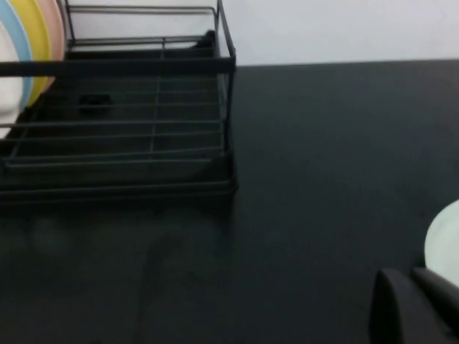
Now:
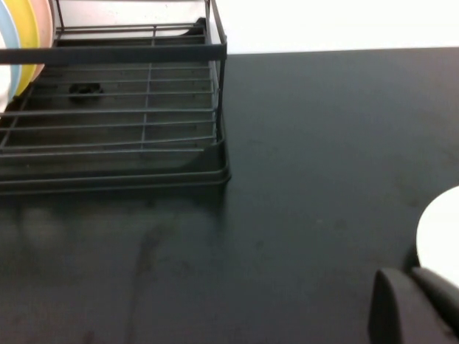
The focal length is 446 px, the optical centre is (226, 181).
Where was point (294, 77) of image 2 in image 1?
[302, 89]
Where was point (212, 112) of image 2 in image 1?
[220, 123]
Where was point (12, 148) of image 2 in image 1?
[23, 158]
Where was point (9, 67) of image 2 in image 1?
[20, 79]
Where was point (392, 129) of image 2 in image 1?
[400, 140]
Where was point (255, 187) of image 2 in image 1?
[263, 198]
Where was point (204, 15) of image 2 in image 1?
[213, 28]
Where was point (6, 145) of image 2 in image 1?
[16, 155]
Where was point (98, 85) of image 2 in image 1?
[108, 96]
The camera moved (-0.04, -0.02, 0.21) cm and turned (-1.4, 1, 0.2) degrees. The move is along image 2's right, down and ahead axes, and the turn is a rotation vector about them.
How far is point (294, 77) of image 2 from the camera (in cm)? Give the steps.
Match in image 1: (302, 89)
Lens distortion: small
Corrected for the turn = (302, 89) rotated by (1.4, -1, -0.2) degrees = (294, 78)
Disparity in y = 78 - 77 = 1 px, too small to triangulate
Estimated depth ≈ 60.5 cm
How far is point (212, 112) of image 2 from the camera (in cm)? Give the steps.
Match in image 1: (220, 123)
Lens distortion: small
Corrected for the turn = (220, 123) rotated by (1.4, -1, -0.2) degrees = (212, 112)
Disparity in x = 212 - 212 = 0 px, too small to triangulate
Estimated depth ≈ 47.1 cm
